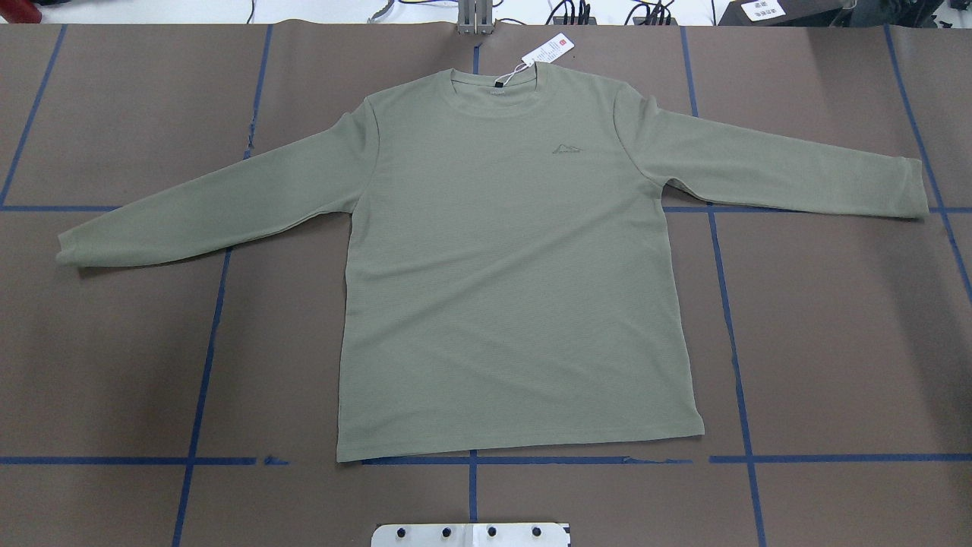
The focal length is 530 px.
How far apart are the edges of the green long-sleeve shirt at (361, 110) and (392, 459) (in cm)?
59.8
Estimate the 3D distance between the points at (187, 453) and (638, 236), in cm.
76.1
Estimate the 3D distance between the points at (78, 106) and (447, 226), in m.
0.716
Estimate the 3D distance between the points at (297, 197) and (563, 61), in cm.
55.6
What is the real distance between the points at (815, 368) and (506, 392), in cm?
47.5
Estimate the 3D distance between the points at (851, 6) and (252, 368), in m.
1.390
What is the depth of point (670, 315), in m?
0.830
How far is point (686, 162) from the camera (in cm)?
92.9
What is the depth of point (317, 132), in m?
0.945
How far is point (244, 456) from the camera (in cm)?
75.7
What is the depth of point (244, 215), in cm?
88.8
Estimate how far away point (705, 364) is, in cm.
81.1
